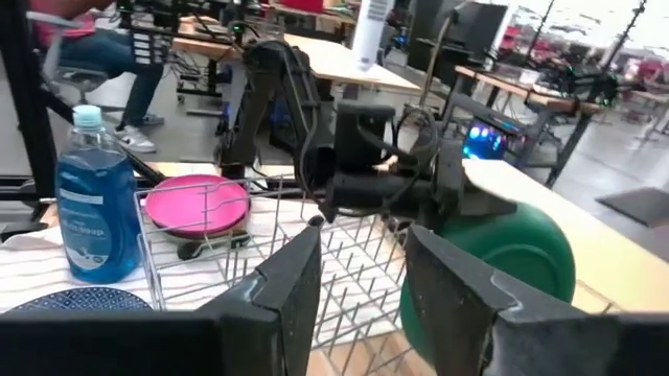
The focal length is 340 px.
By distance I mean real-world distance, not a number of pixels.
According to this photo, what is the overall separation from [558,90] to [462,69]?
862 millimetres

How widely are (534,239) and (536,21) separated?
480.4 centimetres

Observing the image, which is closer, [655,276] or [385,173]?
[385,173]

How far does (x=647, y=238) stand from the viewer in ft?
8.067

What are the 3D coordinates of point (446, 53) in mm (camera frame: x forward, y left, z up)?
(3523, -1200, 1376)

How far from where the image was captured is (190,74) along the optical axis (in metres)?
2.865

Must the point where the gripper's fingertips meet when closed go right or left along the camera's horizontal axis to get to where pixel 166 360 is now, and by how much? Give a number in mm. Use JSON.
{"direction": "left", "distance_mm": 28}

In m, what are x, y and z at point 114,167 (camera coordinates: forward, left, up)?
(0.473, 0.304, 0.026)

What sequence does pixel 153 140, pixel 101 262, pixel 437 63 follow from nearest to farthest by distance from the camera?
pixel 101 262, pixel 153 140, pixel 437 63

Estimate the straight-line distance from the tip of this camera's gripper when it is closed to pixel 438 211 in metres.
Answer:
0.299

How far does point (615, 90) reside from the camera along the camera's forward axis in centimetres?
271.6

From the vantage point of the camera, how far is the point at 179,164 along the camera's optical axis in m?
0.887

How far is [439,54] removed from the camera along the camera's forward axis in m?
3.534

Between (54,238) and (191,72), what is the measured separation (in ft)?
8.495

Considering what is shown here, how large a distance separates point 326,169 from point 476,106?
9.897 feet

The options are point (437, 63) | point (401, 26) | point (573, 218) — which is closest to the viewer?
point (573, 218)

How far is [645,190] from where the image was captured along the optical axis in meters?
3.328

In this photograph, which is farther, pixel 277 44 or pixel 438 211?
pixel 277 44

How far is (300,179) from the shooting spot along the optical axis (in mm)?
452

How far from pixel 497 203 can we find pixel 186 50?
1.967 metres

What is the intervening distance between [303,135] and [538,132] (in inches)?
108.11

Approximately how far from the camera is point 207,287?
0.561 meters

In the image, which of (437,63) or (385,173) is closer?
(385,173)

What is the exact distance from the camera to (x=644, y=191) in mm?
3322

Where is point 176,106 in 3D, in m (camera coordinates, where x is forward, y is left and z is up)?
(3.071, 1.409, 0.725)

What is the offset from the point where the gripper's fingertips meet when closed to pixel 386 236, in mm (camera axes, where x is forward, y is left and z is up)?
(685, -117, -100)

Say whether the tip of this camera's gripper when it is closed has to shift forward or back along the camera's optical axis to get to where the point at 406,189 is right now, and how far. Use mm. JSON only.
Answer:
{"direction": "forward", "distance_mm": 273}
